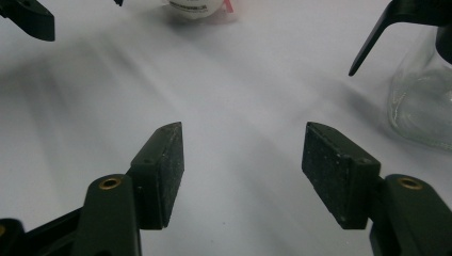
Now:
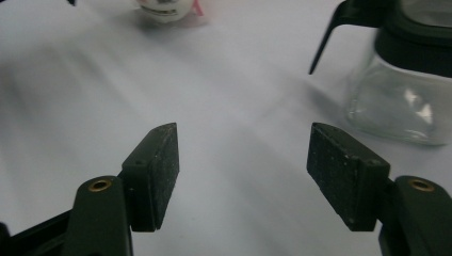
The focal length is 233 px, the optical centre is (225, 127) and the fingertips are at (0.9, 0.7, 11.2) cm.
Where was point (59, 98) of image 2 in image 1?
[92, 92]
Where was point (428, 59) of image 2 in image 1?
out of view
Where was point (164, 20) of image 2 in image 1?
[193, 17]
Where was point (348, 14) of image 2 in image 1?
[404, 11]
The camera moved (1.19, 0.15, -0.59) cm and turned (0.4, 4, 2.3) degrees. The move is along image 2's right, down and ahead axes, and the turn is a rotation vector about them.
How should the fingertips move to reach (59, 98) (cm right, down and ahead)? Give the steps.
Same point in image 1: (92, 92)
Lens distortion: small
Corrected for the turn = (92, 92) rotated by (-0.4, -4, -2.3) degrees = (68, 98)
Shift in x = 68 - 59 = 9 px, too small to triangulate
Depth: about 24.7 cm
Right of the camera: about -17.9 cm
Down from the camera: about -3.1 cm
Offset = (right, down, depth) - fingertips = (-17.9, -3.1, 24.7) - (0.9, 0.7, 11.2) = (-18.8, -3.8, 13.5) cm
Is that point where the fingertips would close? no
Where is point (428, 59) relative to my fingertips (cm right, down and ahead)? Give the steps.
Same point in image 1: out of view, so can't triangulate
Depth: about 10.8 cm
Right of the camera = (x - centre x) * depth / focal length = (428 - 225) * 10.8 / 233 = 9.4 cm
Down from the camera = (y - centre y) * depth / focal length = (59 - 127) * 10.8 / 233 = -3.2 cm
Offset = (right, down, depth) - fingertips = (9.4, -3.2, 10.8) - (0.9, 0.7, 11.2) = (8.5, -3.9, -0.4) cm
Is that point where the fingertips would close? no
